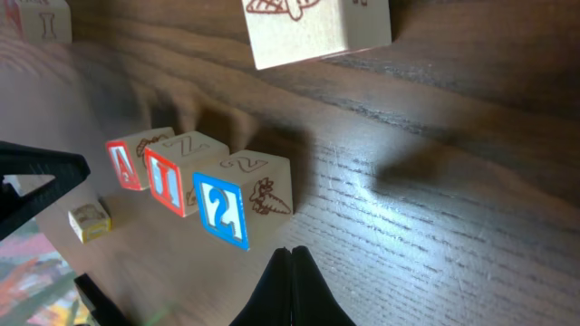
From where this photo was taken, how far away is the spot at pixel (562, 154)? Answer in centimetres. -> The spot at pixel (562, 154) sits about 7.0 cm away.
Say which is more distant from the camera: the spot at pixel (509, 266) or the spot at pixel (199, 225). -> The spot at pixel (199, 225) sits farther back.
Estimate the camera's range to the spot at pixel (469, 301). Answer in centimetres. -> Its depth is about 9.7 cm.
